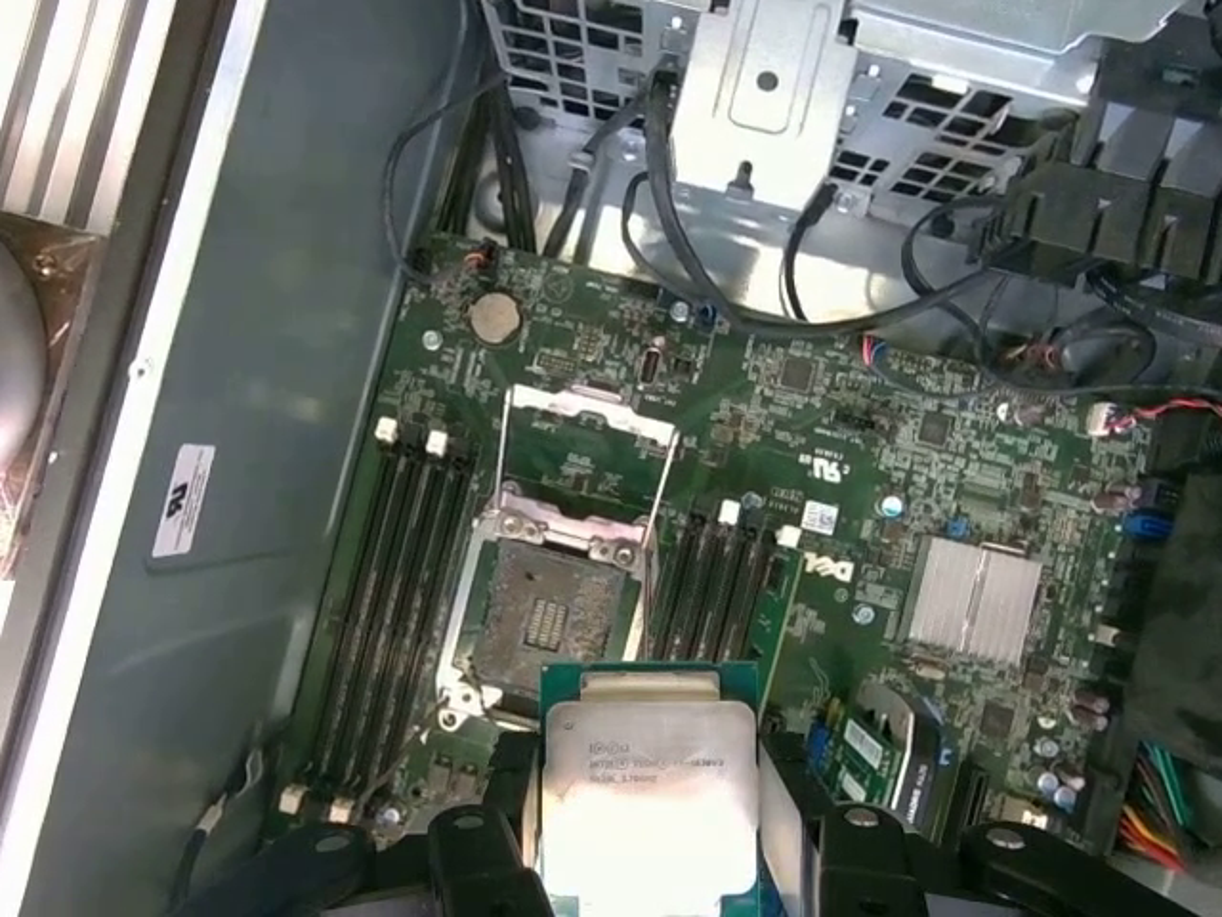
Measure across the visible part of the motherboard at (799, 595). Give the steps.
Actual size: about 30.3 cm
Endpoints: (341, 529), (1095, 639)
Size in the image = sqrt((1095 - 341)^2 + (639 - 529)^2) = 762 px
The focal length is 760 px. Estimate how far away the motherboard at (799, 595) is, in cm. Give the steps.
Depth = focal length * actual size / size in the image = 760 * 30.3 / 762 = 30.2 cm
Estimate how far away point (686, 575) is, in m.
0.297
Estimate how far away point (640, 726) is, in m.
0.153
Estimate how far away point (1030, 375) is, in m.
0.296
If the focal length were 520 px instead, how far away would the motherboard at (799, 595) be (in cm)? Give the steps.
Depth = focal length * actual size / size in the image = 520 * 30.3 / 762 = 20.7 cm
